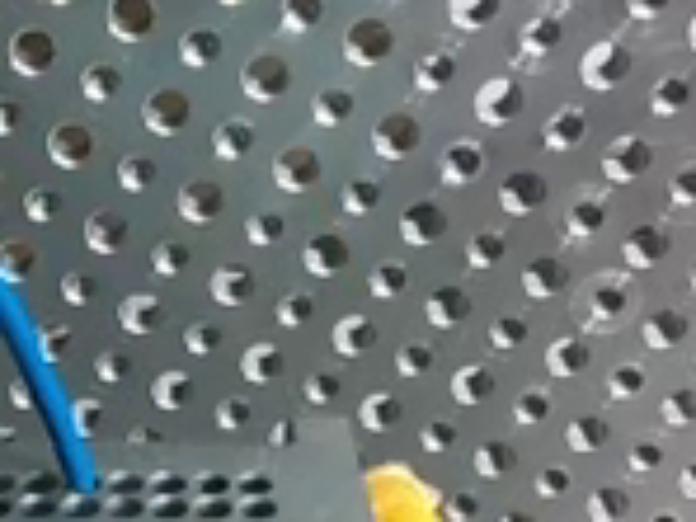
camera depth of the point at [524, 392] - 31.1 centimetres
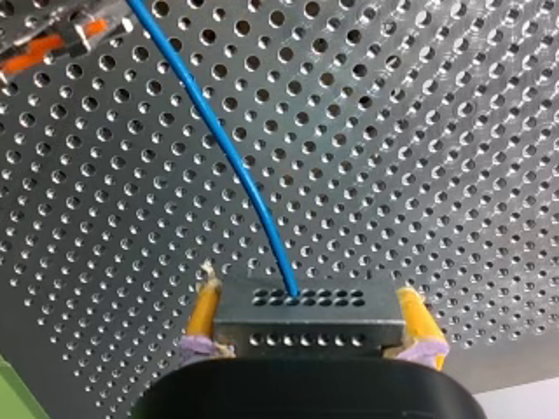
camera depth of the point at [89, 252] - 37.7 centimetres
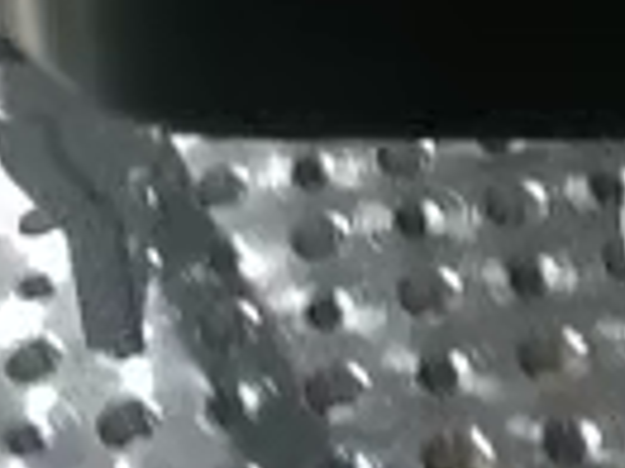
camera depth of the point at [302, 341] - 19.8 centimetres
